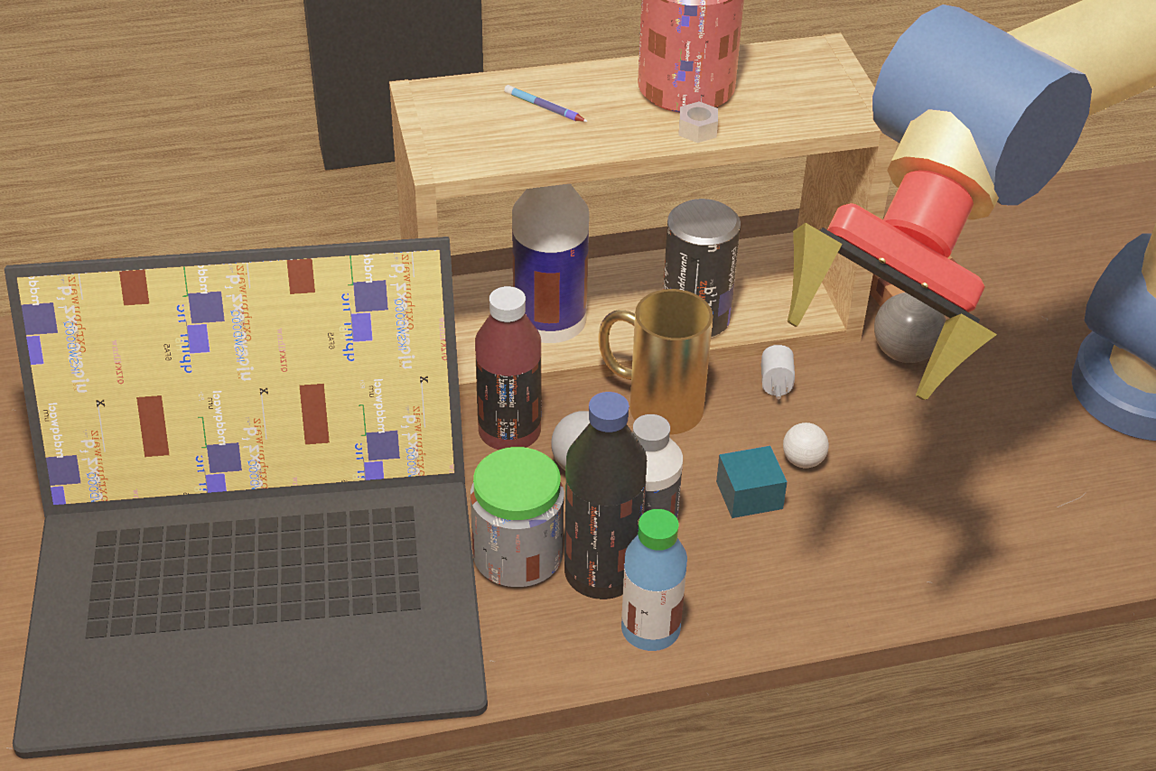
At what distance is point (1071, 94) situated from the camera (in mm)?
1109

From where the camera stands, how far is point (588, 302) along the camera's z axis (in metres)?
1.59

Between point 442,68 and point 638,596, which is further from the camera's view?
point 442,68

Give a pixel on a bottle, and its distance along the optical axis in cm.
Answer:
(654, 583), 125.1 cm

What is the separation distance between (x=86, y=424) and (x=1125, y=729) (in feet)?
5.08

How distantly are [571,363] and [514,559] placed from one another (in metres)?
0.26

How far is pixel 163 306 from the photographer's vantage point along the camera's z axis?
133.5cm

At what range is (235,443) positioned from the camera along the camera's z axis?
1.38 m

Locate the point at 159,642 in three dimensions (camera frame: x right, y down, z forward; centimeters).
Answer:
(-32.9, 20.2, 129.2)

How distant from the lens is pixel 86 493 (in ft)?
4.54

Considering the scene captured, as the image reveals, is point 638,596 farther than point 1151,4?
Yes

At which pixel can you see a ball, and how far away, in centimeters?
[908, 329], 151.0 centimeters

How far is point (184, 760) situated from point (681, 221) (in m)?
0.63

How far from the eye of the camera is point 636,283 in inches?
63.28

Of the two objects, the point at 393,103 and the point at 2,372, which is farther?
the point at 2,372

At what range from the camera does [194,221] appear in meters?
3.06

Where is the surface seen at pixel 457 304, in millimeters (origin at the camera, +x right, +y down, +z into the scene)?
(-116, -78, 1581)

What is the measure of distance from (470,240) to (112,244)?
0.65m

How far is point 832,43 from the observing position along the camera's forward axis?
1.50 metres
